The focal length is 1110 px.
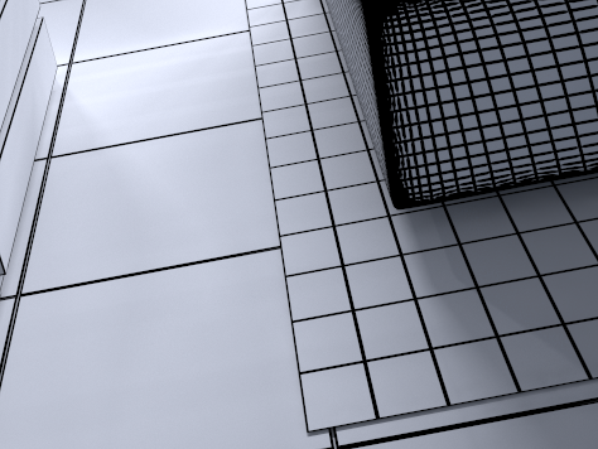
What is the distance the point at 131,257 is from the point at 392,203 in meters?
0.58

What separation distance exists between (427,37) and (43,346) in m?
0.96

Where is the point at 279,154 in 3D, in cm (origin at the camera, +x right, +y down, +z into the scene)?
(-5, -17, 270)

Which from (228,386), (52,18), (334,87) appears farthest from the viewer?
(52,18)

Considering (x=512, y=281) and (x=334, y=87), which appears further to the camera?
(x=334, y=87)

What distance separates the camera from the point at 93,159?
9.29 feet

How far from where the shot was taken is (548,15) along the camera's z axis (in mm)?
2083

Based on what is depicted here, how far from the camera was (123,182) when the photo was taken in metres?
2.71

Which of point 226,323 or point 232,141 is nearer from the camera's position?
point 226,323

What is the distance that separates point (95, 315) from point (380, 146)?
2.20 ft

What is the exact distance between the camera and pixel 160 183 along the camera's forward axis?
267cm

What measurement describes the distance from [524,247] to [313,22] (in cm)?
137

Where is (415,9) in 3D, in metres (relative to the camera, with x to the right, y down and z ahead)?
(0.22, -0.40, 2.05)

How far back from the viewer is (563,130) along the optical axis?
7.29ft

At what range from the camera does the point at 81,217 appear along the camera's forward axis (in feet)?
8.53

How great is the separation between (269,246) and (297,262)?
0.32 feet

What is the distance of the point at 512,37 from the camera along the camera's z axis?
210cm

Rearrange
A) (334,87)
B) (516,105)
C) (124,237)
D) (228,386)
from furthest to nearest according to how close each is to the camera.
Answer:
(334,87), (124,237), (516,105), (228,386)

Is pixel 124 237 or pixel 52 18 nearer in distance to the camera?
pixel 124 237

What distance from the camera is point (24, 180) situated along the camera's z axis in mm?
2658

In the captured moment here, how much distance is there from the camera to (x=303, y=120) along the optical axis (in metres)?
2.83

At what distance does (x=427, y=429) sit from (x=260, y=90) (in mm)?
1376

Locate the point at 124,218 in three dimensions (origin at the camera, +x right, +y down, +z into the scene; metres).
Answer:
(-0.40, -0.01, 2.56)
